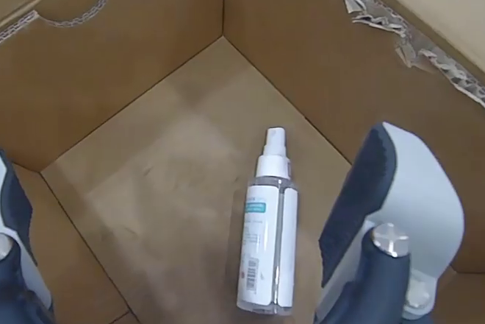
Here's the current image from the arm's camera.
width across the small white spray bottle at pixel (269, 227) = 39mm.
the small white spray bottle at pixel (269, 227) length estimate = 132mm.
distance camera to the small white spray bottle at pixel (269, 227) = 253mm.
